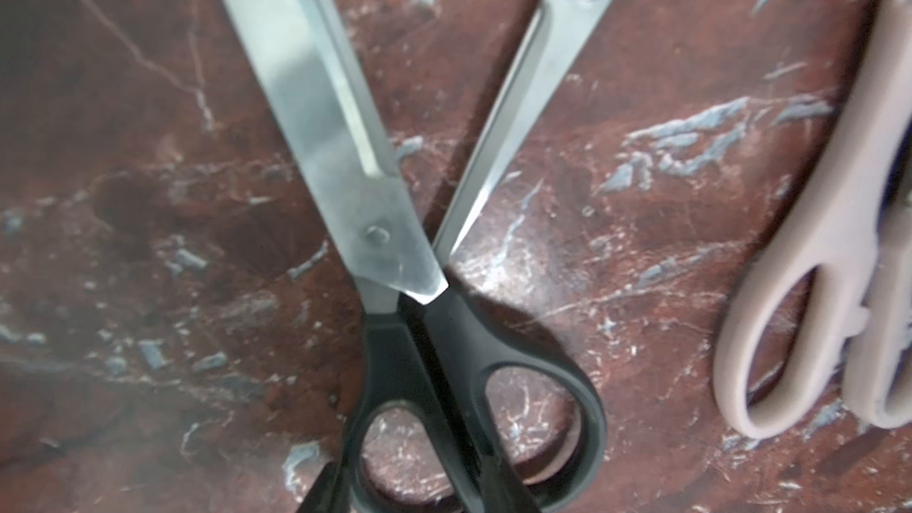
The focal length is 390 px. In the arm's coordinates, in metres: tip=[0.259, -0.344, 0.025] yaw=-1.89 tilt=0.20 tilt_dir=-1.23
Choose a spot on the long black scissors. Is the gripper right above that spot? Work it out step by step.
Long black scissors: at (435, 349)
Going straight down, the gripper lands at: (408, 441)
Gap right in the image: about 0.005 m
Gap up in the image: about 0.032 m
Image right, in the arm's axes = (cos(yaw), sin(yaw)) = (cos(-1.89), sin(-1.89)) = (-0.314, -0.949)
Image up, in the arm's axes = (-sin(yaw), cos(yaw)) = (0.949, -0.314)
Move = gap right * image right + gap up * image up = 0.005 * (-0.314, -0.949) + 0.032 * (0.949, -0.314) = (0.029, -0.015) m
Target = tip + move = (0.259, -0.344) + (0.029, -0.015) = (0.288, -0.359) m
Distance to move = sqrt(0.029^2 + (-0.015)^2) = 0.033 m
Lined up (within 0.02 m)? 0.033 >= 0.02, so no
